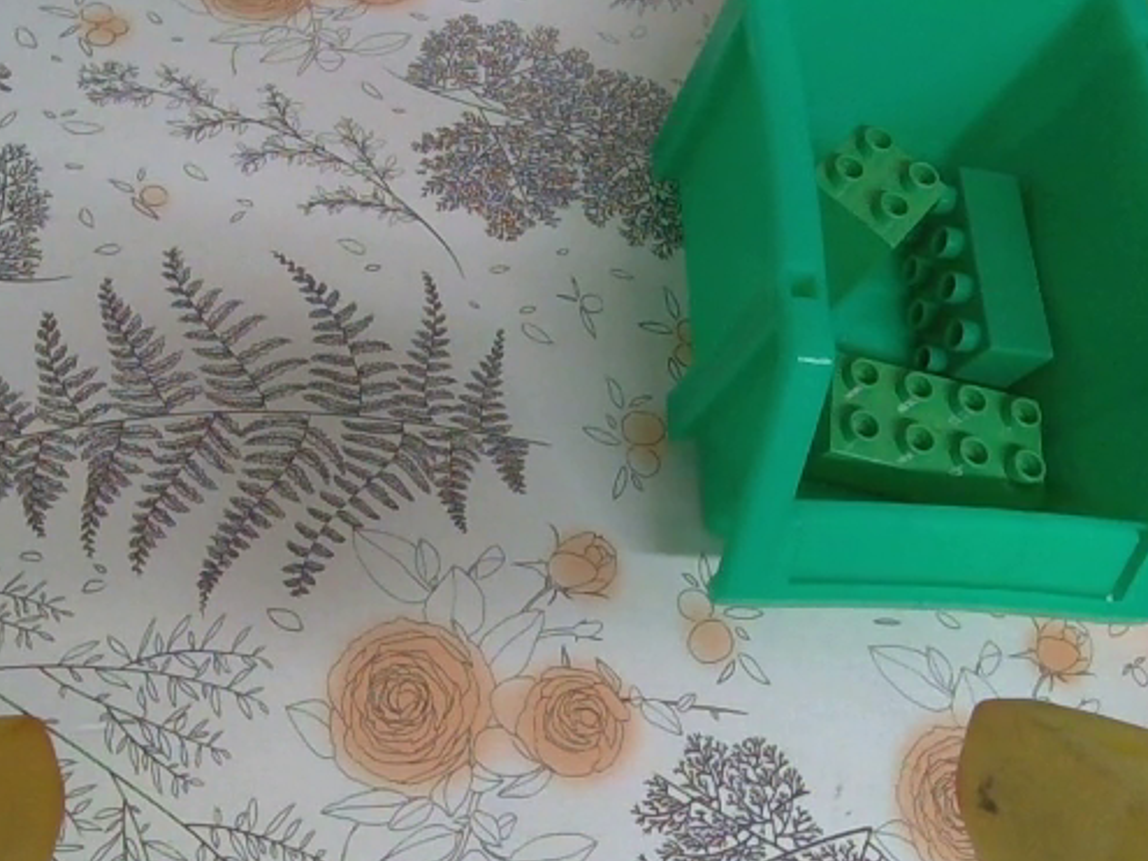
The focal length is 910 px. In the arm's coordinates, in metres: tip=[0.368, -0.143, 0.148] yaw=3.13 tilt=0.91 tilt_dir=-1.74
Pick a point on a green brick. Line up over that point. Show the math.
Green brick: at (882, 191)
Going straight down, the gripper lands at: (395, 810)
Offset right in the image ≈ 0.127 m
Offset up in the image ≈ 0.159 m
Image right, in the arm's axes = (cos(yaw), sin(yaw)) = (cos(3.13), sin(3.13)) = (-1.000, 0.012)
Image up, in the arm's axes = (-sin(yaw), cos(yaw)) = (-0.012, -1.000)
Move = offset right * image right + offset up * image up = 0.127 * (-1.000, 0.012) + 0.159 * (-0.012, -1.000) = (-0.129, -0.157) m
Goal = tip + move = (0.368, -0.143) + (-0.129, -0.157) = (0.239, -0.300) m
Distance to move = sqrt((-0.129)^2 + (-0.157)^2) = 0.203 m
Lined up already (within 0.02 m)? 0.203 >= 0.02, so no
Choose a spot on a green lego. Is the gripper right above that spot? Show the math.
Green lego: at (975, 312)
Going straight down, the gripper lands at: (395, 810)
Offset right in the image ≈ 0.158 m
Offset up in the image ≈ 0.130 m
Image right, in the arm's axes = (cos(yaw), sin(yaw)) = (cos(3.13), sin(3.13)) = (-1.000, 0.012)
Image up, in the arm's axes = (-sin(yaw), cos(yaw)) = (-0.012, -1.000)
Move = offset right * image right + offset up * image up = 0.158 * (-1.000, 0.012) + 0.130 * (-0.012, -1.000) = (-0.160, -0.128) m
Goal = tip + move = (0.368, -0.143) + (-0.160, -0.128) = (0.208, -0.271) m
Distance to move = sqrt((-0.160)^2 + (-0.128)^2) = 0.205 m
Lined up (within 0.02 m)? 0.205 >= 0.02, so no
